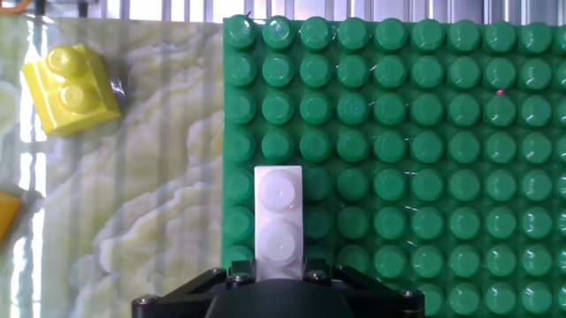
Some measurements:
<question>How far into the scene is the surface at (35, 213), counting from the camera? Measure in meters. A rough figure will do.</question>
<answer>0.37 meters</answer>
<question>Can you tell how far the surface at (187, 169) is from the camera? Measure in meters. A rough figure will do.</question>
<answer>0.38 meters</answer>
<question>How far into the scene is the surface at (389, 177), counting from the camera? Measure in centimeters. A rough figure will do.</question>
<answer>33 centimeters</answer>
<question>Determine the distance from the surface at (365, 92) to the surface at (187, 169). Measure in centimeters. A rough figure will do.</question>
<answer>18 centimeters</answer>
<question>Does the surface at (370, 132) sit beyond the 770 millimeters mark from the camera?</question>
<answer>no</answer>
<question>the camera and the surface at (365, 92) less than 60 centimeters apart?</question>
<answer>yes</answer>
